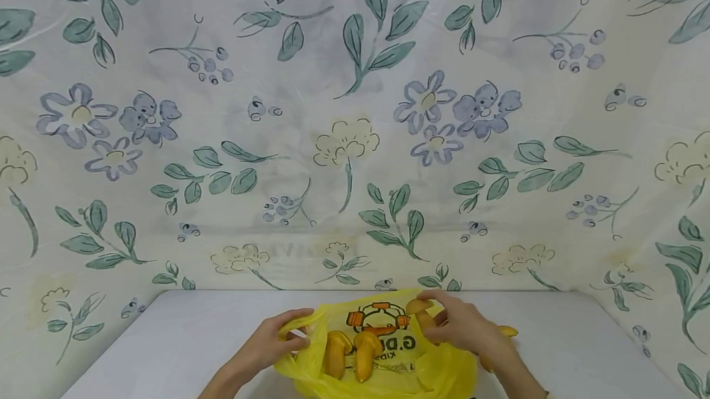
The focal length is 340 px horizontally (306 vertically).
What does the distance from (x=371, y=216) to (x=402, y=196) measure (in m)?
0.076

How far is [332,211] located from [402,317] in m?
0.263

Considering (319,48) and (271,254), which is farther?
(271,254)

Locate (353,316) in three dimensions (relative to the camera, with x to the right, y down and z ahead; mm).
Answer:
(-2, 257, 672)

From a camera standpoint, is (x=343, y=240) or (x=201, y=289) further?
(x=201, y=289)

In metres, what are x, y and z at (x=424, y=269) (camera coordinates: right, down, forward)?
(0.156, 0.173, 0.756)

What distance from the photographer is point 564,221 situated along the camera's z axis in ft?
2.193

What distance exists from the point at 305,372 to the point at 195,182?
443 millimetres

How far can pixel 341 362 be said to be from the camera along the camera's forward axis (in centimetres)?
58.9

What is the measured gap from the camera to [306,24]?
546 mm

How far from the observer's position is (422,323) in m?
0.553

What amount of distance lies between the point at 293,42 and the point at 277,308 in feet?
2.231

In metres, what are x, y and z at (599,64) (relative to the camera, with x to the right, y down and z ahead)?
(0.372, -0.229, 0.510)

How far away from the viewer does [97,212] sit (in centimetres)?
63.8

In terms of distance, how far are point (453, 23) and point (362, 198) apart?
0.363 m

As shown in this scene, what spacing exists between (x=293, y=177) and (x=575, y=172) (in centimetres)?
52.5

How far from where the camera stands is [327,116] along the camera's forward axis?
0.611 meters

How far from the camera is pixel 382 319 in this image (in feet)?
2.145

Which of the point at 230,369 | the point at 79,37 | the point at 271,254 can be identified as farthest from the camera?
the point at 271,254

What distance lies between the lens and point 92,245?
63.3 centimetres

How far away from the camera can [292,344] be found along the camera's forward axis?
1.770ft

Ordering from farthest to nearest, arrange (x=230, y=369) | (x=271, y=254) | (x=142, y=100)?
(x=271, y=254) > (x=142, y=100) > (x=230, y=369)
